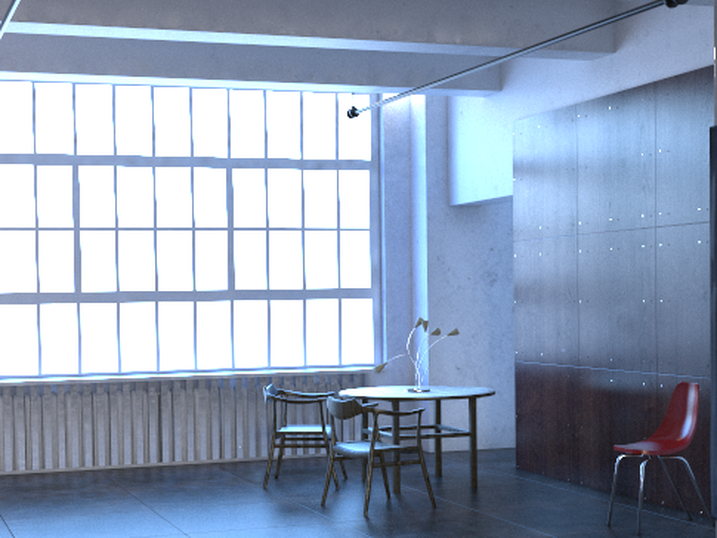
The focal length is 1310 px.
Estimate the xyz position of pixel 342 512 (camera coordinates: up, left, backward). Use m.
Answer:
(-1.80, 0.12, -9.58)

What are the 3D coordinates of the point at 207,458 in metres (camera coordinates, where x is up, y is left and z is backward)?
(-1.85, 1.47, -12.63)

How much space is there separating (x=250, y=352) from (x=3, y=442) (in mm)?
2607

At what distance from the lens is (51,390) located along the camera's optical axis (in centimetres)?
1231

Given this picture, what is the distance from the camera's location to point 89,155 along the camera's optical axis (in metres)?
12.6

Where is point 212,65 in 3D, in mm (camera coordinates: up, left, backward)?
(1736, 1259, -11298)

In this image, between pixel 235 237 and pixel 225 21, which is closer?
pixel 225 21

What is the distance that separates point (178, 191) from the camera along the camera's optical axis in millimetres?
12911

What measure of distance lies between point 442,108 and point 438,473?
12.9ft

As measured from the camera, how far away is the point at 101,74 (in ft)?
36.0

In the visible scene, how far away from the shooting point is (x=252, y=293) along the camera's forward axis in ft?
43.1

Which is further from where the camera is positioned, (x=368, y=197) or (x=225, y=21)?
(x=368, y=197)

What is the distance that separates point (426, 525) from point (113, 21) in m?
4.08

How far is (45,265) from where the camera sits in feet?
40.8

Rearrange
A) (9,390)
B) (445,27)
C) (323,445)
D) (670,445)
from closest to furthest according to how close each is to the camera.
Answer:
(670,445) → (445,27) → (323,445) → (9,390)

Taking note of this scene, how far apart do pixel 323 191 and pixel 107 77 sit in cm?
306

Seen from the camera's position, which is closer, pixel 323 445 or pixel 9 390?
pixel 323 445

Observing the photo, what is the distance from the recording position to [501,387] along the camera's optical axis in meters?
13.5

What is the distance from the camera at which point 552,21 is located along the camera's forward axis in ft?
33.6

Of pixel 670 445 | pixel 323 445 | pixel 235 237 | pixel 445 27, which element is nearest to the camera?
pixel 670 445

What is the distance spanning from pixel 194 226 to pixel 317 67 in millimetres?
2267

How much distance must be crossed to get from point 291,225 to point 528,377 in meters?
3.07

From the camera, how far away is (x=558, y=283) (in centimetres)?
1121
